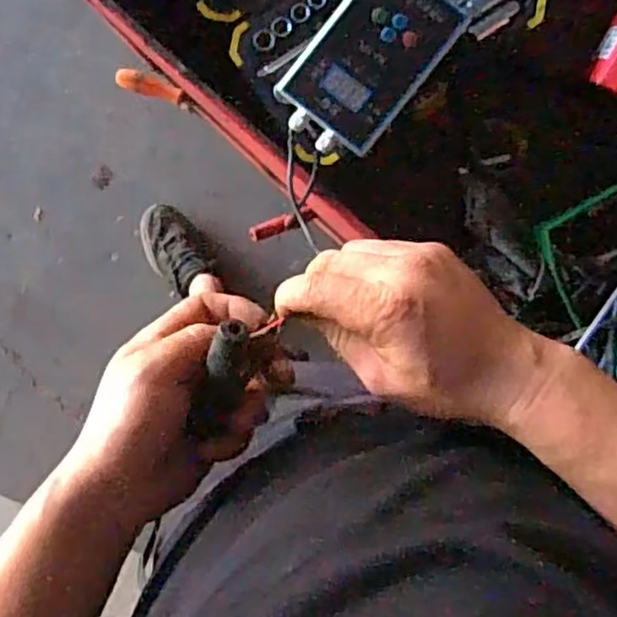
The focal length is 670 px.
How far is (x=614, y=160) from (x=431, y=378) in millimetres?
363

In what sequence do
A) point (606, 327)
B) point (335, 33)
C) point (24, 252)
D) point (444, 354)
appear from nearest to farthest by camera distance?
point (444, 354) < point (335, 33) < point (606, 327) < point (24, 252)

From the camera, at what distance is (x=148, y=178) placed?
1303mm

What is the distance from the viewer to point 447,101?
0.607 metres

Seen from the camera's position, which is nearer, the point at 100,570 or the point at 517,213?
the point at 100,570

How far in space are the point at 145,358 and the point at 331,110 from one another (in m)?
0.289

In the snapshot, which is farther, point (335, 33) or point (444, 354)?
point (335, 33)

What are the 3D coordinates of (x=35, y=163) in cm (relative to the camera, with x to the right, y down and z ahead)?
(-55.2, -29.3, 128.8)

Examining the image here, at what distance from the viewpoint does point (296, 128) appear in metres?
0.553

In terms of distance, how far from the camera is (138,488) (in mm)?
373

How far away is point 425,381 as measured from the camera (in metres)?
0.346

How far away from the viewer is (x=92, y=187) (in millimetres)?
1299

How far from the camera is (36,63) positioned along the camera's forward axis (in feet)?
4.161

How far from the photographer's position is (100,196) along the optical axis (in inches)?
51.22

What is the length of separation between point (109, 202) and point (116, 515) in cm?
103.7

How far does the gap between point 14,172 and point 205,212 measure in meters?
0.392

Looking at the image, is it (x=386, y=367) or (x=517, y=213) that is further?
(x=517, y=213)

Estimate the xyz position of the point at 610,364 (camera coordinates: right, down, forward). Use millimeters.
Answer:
(254, 43, 597)

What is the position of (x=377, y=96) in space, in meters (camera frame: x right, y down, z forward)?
(0.057, -0.175, 0.537)

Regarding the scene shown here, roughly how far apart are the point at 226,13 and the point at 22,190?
2.875ft

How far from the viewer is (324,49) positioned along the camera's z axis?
54.3 centimetres

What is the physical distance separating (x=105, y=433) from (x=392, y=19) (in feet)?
1.278

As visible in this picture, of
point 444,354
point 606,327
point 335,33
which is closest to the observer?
point 444,354
